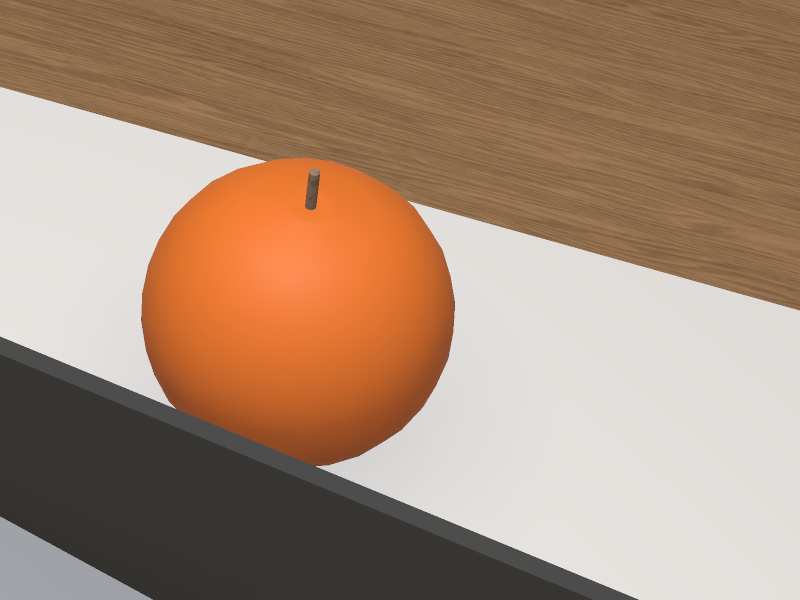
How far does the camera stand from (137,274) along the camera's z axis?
1.819 ft

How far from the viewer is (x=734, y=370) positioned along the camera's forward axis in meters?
0.554

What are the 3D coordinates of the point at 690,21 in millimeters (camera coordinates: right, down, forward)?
(236, -226, 1765)

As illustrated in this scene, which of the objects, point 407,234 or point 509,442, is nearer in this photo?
point 407,234

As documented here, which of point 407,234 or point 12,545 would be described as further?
point 407,234

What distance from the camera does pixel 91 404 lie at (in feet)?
1.399

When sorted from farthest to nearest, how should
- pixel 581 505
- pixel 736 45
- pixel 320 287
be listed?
pixel 736 45 > pixel 581 505 > pixel 320 287

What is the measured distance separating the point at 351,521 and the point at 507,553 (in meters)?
0.031

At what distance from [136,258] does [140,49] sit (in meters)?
1.124

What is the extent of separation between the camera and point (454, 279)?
566mm

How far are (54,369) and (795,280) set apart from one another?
1186 millimetres

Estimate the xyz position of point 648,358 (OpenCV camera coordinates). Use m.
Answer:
(0.063, 0.015, 0.554)

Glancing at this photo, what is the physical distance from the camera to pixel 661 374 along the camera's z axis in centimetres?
55.0

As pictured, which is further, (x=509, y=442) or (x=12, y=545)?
(x=509, y=442)

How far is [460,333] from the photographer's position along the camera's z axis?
553 mm

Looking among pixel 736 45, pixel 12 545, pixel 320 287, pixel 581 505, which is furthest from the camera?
pixel 736 45

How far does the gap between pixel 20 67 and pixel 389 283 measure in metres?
1.199

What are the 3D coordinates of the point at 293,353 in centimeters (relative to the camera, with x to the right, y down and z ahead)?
(-2.3, 1.2, 47.0)

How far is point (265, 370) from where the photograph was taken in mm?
471

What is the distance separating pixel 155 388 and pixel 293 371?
0.068 m

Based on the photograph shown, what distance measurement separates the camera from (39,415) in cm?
43.6

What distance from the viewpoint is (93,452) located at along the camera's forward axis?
17.17 inches

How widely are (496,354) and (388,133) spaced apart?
42.69 inches
